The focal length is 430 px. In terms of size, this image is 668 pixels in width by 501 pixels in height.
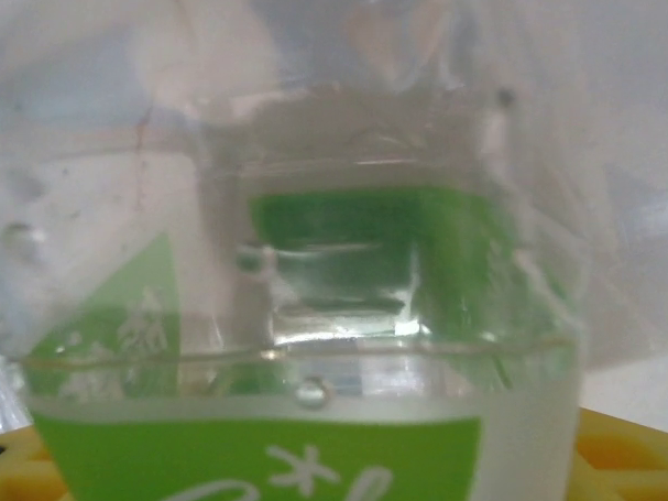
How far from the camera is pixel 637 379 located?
96mm

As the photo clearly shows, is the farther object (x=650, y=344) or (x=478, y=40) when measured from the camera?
(x=650, y=344)

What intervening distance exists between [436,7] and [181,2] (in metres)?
0.041

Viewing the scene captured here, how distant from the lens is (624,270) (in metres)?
0.085

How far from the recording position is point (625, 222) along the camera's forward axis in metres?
0.081

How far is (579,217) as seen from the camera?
0.080 metres

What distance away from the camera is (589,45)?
0.069 m

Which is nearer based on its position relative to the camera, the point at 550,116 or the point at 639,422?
the point at 550,116

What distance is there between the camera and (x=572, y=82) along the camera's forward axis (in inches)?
2.81

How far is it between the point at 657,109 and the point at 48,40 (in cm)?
10.5

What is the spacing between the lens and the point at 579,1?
0.066 metres

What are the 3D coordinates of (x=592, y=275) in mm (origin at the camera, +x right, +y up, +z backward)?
(51, -5, -84)

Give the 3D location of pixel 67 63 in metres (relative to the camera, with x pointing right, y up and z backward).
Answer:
(-0.047, 0.033, -0.076)

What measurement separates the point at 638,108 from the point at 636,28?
1.3cm

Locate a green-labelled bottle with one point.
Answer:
(307,315)

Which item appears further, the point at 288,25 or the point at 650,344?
the point at 650,344

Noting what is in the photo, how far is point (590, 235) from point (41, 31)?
105 millimetres

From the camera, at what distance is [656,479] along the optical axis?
57 millimetres
